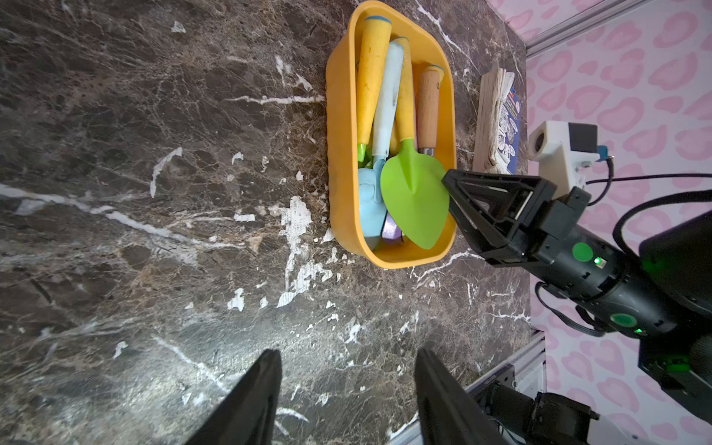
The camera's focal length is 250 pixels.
1. How much do the fingers need to go left or right to get in line with the storage box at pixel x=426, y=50 in centimetres? A rough figure will do. Reply in plain English.
Seen from the wrist camera, the storage box is offset from the fingertips by 9 cm right.
2. Is the shovel at pixel x=372, y=207 sitting left or right of the fingertips? Reply in plain English.
Compared with the jaws, the shovel at pixel x=372, y=207 is off to the right.
3. My camera shows the storage box; should I move up or down in this frame to point straight at it? Reply in plain English.
Per the wrist feed, pointing the jaws at the storage box needs a move up.
